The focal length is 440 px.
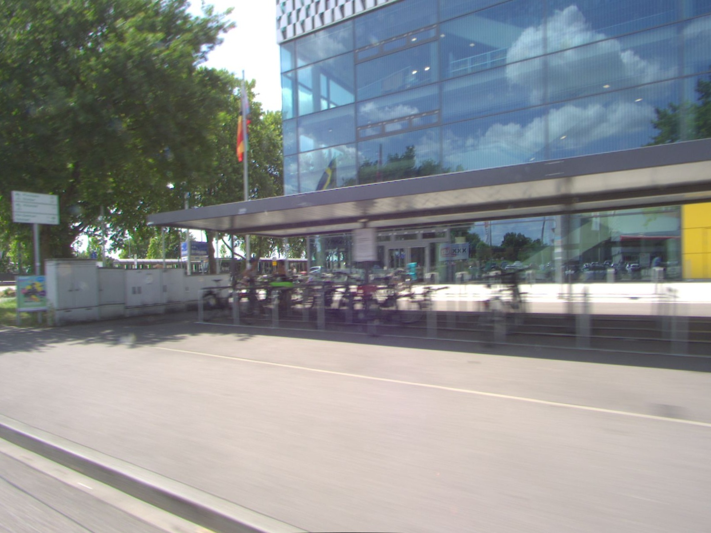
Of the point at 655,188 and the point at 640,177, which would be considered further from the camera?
the point at 655,188

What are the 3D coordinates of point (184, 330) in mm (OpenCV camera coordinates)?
(-3774, 1356, 9519)

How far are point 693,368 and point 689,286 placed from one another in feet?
48.8

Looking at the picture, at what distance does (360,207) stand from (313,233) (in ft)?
17.8

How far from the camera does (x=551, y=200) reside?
8134 mm

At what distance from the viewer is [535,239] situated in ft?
71.7

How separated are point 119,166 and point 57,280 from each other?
3.32 meters

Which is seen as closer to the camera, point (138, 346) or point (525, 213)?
point (138, 346)

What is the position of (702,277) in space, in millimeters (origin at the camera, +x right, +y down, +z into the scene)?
(14589, 465, 18635)

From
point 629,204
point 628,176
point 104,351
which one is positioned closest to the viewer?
point 628,176

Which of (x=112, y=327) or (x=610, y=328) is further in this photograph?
(x=112, y=327)

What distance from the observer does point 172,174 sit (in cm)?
1283

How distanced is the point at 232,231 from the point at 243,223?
157cm

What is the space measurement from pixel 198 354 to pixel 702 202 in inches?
405

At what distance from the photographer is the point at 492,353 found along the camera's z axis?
6680 mm

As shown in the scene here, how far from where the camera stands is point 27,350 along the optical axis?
7491 mm

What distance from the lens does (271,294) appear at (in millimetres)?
11176

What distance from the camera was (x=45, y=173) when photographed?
12.7 meters

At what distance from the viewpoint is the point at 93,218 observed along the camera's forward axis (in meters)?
30.8

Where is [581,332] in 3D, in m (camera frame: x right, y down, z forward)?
(4.20, 1.19, 8.18)

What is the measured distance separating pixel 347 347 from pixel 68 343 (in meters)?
5.41

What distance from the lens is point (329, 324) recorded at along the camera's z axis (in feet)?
30.3

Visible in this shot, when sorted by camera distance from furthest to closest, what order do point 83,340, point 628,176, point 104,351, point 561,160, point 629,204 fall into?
1. point 629,204
2. point 83,340
3. point 104,351
4. point 628,176
5. point 561,160
